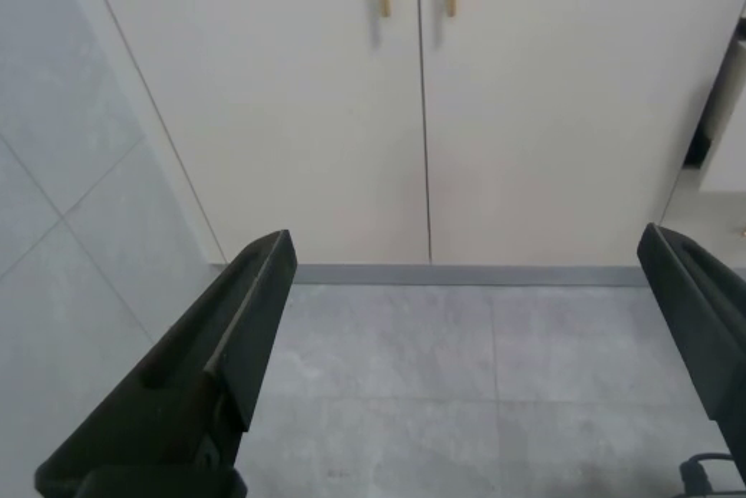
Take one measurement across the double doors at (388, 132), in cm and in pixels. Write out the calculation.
Real size ≈ 79.3 cm
Edges: (168, 132), (690, 132)
Size in the image = 690 - 168 = 522 px
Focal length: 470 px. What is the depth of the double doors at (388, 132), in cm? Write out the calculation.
Depth = focal length × real size / size in the image = 470 × 79.3 / 522 = 71.4 cm
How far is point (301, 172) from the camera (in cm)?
75.4
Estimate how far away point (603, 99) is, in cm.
65.4
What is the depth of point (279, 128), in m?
0.70
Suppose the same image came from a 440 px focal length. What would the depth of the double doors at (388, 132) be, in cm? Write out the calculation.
Depth = focal length × real size / size in the image = 440 × 79.3 / 522 = 66.8 cm
